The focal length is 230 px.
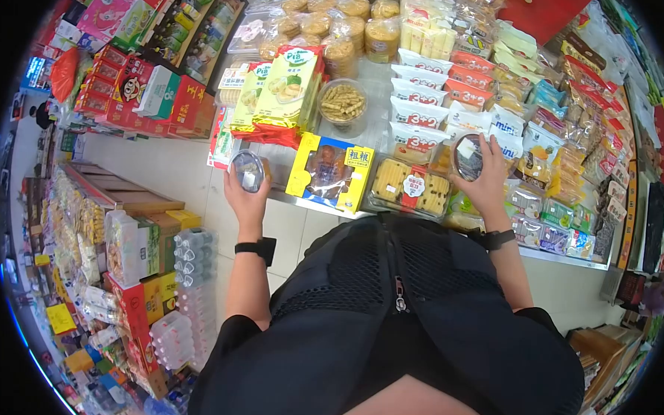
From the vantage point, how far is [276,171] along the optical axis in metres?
0.649

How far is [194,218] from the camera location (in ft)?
4.661

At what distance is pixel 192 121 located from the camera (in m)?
1.235

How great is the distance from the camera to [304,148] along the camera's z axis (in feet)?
1.608

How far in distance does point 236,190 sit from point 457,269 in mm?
451

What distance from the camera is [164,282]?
1131mm

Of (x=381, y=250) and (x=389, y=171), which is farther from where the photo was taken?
(x=389, y=171)

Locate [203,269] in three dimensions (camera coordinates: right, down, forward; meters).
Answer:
(-0.848, 0.411, 1.301)

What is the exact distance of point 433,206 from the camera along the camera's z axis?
0.510 m

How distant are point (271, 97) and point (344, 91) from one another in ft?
0.556

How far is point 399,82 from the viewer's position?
45.4 centimetres

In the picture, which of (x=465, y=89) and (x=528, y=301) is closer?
(x=528, y=301)

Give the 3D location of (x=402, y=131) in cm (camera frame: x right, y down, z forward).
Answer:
(15.1, -16.4, 45.8)

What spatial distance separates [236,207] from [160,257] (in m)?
1.076

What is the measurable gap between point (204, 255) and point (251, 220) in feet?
3.641

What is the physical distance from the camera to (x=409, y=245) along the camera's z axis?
0.255 m

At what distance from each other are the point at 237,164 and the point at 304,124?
0.615 feet

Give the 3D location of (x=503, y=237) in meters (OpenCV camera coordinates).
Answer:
(0.325, 0.062, 0.344)

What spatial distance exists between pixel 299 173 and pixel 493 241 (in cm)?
43.3

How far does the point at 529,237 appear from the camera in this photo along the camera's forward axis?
0.479m

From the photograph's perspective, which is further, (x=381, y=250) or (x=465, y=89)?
(x=465, y=89)
